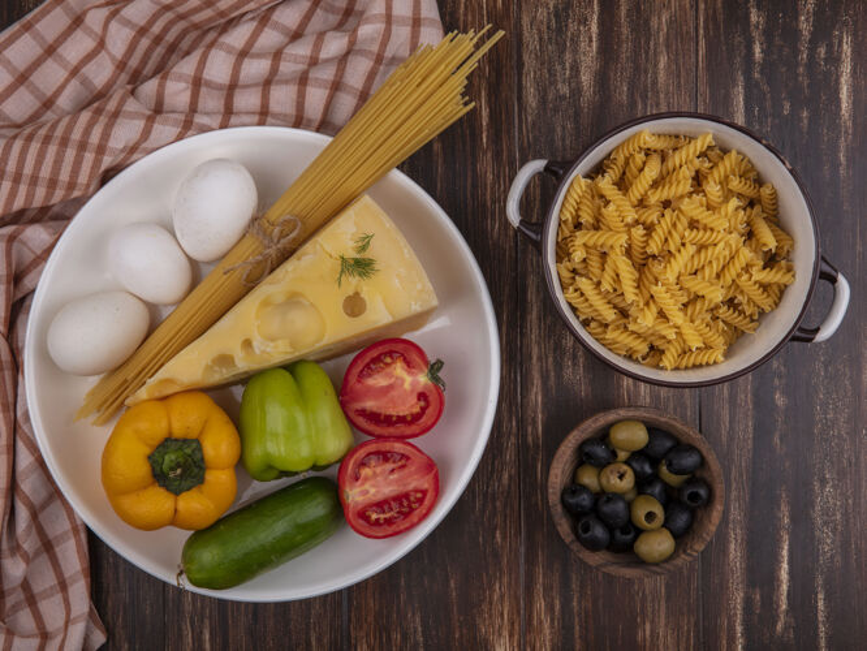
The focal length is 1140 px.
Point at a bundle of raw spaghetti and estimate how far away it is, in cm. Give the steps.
Position in the image: (311, 199)
Endpoints: (77, 414), (499, 31)
Size in the image = sqrt((499 - 77)**2 + (414 - 31)**2) = 570 px
True size ~ 33.2 cm
Depth = focal length * true size / size in the image = 1140 * 33.2 / 570 = 66.4 cm
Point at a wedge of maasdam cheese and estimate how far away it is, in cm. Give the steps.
Position in the image: (310, 306)
Endpoints: (128, 402), (414, 254)
Size in the image = sqrt((414 - 128)**2 + (402 - 254)**2) = 322 px
True size ~ 18.6 cm
Depth = focal length * true size / size in the image = 1140 * 18.6 / 322 = 65.9 cm
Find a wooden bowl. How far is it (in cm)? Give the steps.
Position in the image: (630, 559)
Endpoints: (557, 451), (712, 534)
Size in the image = sqrt((712 - 557)**2 + (534 - 451)**2) = 176 px
True size ~ 10.7 cm
Depth = focal length * true size / size in the image = 1140 * 10.7 / 176 = 69.3 cm
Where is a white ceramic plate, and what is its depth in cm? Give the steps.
Position in the image: (439, 337)
Endpoints: (29, 326), (497, 388)
Size in the image = sqrt((497 - 29)**2 + (388 - 326)**2) = 472 px
True size ~ 28.6 cm
Depth = focal length * true size / size in the image = 1140 * 28.6 / 472 = 69.1 cm
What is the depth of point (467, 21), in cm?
74.2
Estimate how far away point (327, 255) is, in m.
0.659
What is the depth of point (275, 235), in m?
0.669
